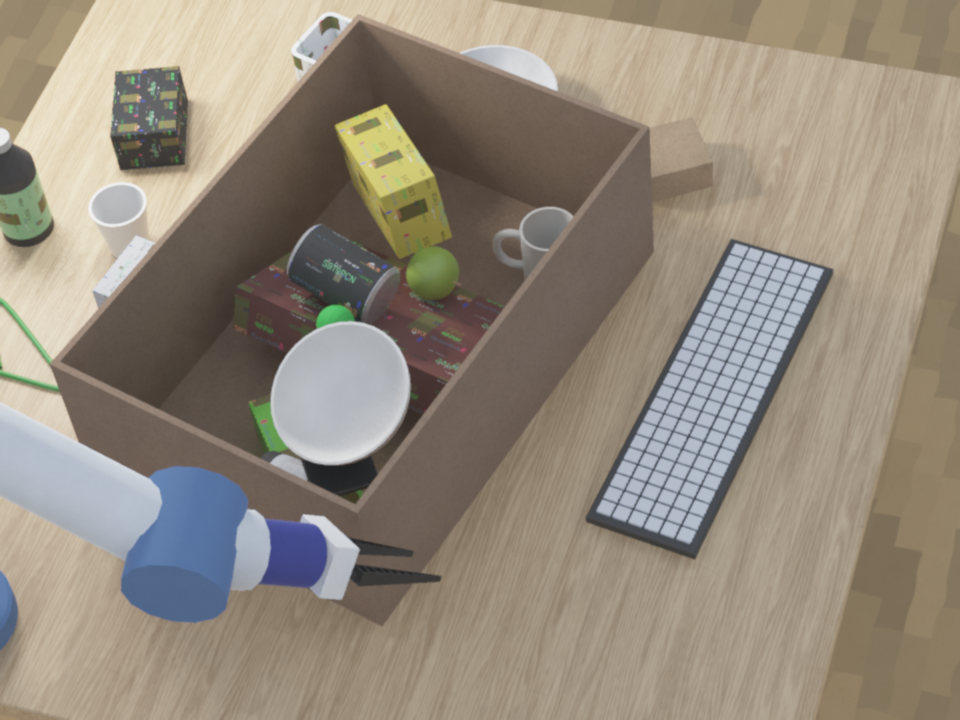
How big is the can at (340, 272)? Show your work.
True size ≈ 12.4 cm
Endpoints: (295, 246), (390, 302)
Size in pixels = √((390 − 295)² + (302 − 246)²) = 110 px
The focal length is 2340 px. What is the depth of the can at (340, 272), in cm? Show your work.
Depth = focal length × true size / size in pixels = 2340 × 12.4 / 110 = 263.8 cm
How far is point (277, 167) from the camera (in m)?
2.765
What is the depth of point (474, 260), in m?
2.840
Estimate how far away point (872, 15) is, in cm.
402.3
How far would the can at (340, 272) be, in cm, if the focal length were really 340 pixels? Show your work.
Depth = focal length × true size / size in pixels = 340 × 12.4 / 110 = 38.3 cm
